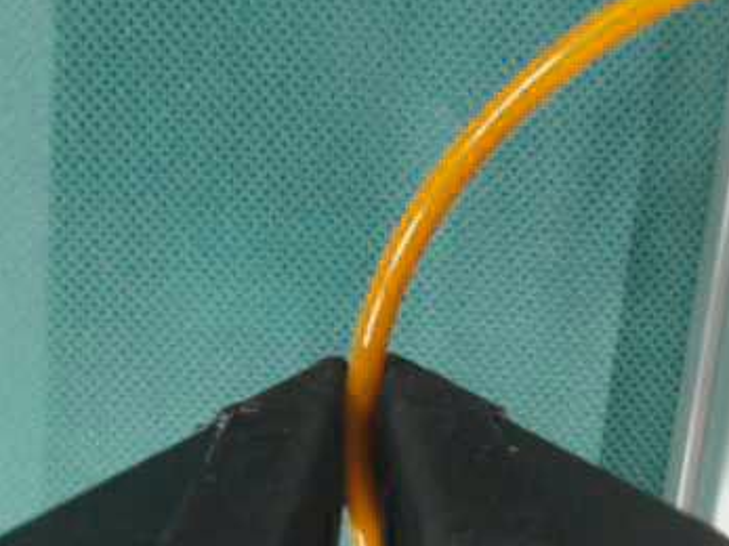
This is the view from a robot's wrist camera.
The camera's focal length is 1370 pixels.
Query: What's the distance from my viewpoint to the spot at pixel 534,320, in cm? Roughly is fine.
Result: 19
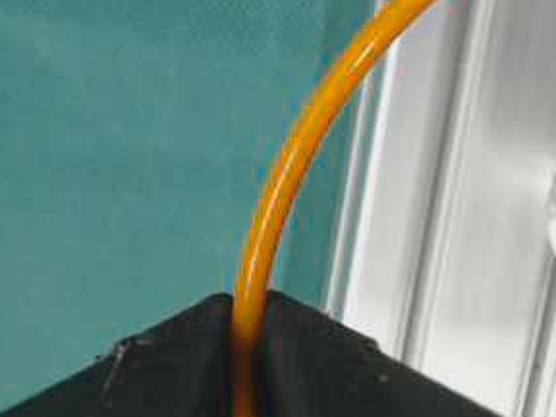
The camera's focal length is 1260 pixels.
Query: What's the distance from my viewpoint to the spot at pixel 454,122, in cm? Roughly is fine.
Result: 26
